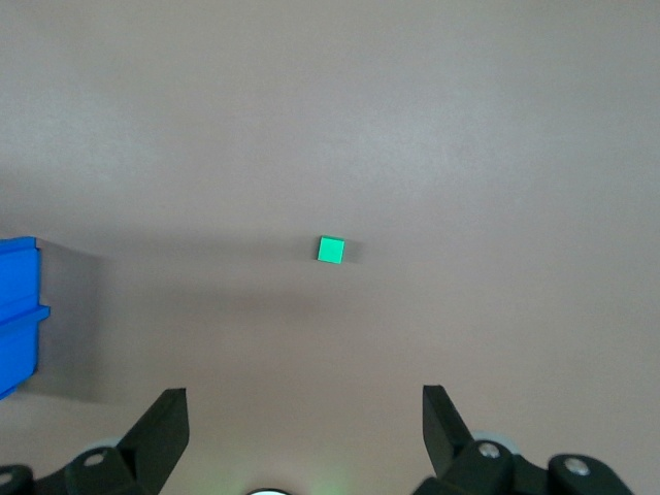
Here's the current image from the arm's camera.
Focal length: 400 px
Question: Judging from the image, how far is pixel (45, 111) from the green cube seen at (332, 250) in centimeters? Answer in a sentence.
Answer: I'd say 50.0 centimeters.

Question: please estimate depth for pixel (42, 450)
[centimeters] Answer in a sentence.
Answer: It's roughly 72.1 centimeters from the lens.

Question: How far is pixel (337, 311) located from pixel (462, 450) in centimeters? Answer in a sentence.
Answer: It comes to 54.3 centimeters.

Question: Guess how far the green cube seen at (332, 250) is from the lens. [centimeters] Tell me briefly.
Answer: 60.0 centimeters, roughly.

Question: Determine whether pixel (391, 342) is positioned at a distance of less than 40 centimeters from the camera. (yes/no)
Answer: no

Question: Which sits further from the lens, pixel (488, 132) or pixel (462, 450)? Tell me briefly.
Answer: Pixel (488, 132).

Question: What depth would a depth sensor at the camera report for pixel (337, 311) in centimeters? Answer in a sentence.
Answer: That's 65.1 centimeters.

